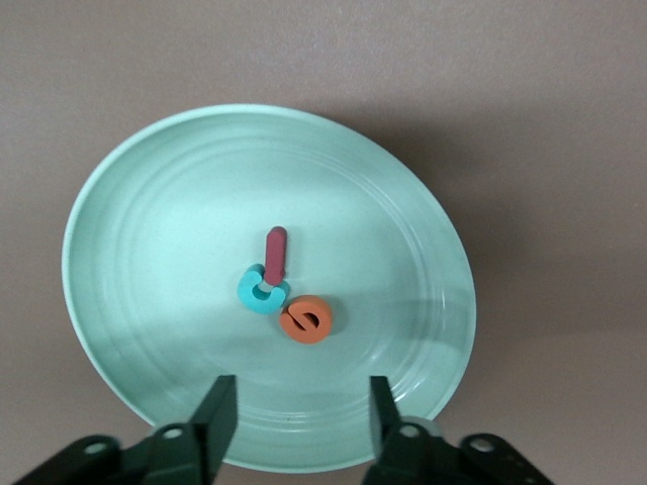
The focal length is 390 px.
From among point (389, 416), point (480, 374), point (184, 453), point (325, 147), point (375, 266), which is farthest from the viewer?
point (480, 374)

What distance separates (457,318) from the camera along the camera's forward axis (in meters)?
0.18

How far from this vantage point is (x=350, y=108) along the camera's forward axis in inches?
6.72

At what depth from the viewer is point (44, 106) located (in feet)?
0.60

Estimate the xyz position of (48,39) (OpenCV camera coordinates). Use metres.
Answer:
(-0.124, -0.092, 0.173)

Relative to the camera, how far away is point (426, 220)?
0.544 ft

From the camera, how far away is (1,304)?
0.23 m

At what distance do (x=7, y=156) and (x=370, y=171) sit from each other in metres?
0.18

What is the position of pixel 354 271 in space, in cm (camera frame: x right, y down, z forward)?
(1.3, 1.2, 18.9)

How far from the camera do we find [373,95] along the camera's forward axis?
0.550 feet

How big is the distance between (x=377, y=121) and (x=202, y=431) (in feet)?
0.45

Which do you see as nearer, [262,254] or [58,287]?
[262,254]

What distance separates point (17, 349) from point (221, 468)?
149 millimetres

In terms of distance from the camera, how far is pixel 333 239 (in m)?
0.18

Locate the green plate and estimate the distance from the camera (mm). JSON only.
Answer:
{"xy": [132, 264], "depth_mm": 195}

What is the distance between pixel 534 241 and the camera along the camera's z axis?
0.604ft

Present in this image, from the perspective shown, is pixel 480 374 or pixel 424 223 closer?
pixel 424 223

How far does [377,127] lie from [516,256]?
90 mm
